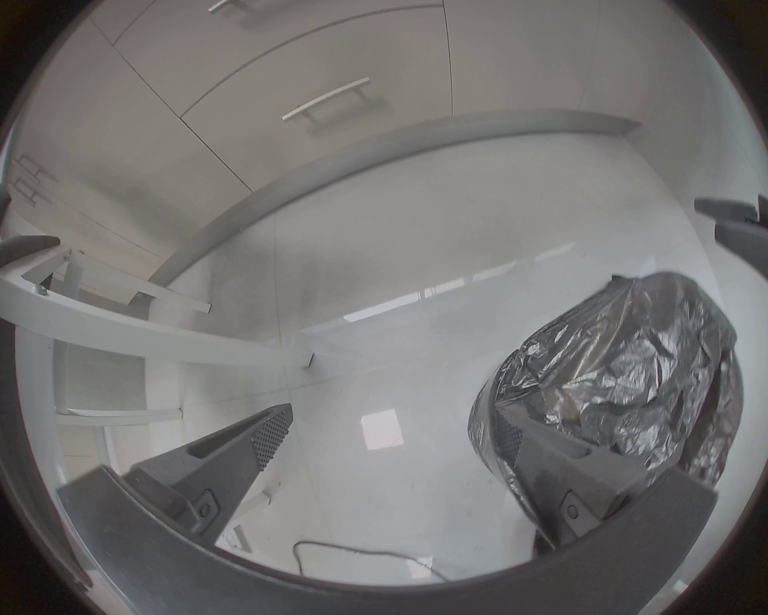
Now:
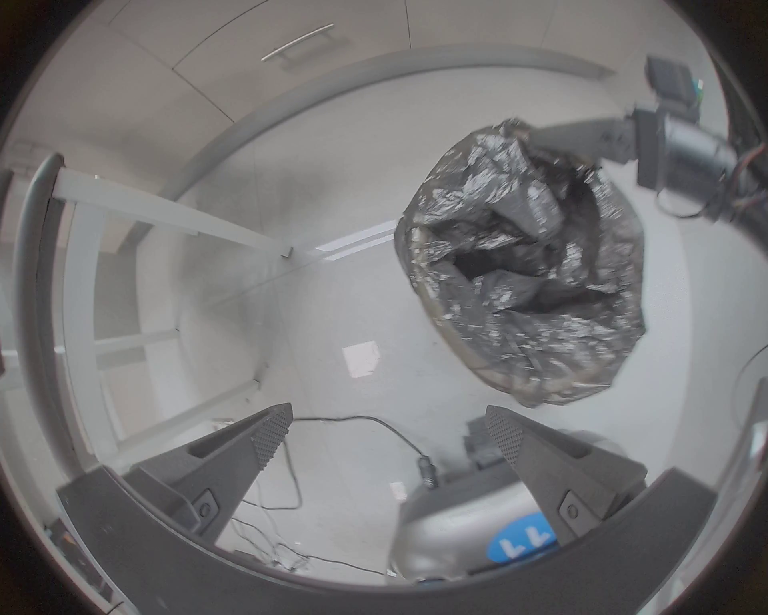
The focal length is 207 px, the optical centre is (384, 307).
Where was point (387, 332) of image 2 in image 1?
[433, 469]
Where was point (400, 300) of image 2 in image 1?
[450, 434]
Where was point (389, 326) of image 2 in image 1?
[435, 464]
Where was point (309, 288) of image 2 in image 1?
[334, 408]
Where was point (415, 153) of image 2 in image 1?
[464, 241]
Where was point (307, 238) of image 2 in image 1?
[332, 344]
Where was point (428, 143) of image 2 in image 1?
[479, 227]
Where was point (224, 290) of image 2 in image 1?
[232, 386]
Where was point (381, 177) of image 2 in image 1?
[426, 272]
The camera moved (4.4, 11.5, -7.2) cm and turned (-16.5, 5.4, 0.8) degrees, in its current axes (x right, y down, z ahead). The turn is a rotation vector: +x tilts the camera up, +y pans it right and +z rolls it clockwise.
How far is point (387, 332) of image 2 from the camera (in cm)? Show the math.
Match in image 1: (433, 469)
Lens distortion: too large to triangulate
Depth: about 40.3 cm
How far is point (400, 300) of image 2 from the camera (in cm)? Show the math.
Match in image 1: (450, 434)
Lens distortion: too large to triangulate
Depth: about 39.8 cm
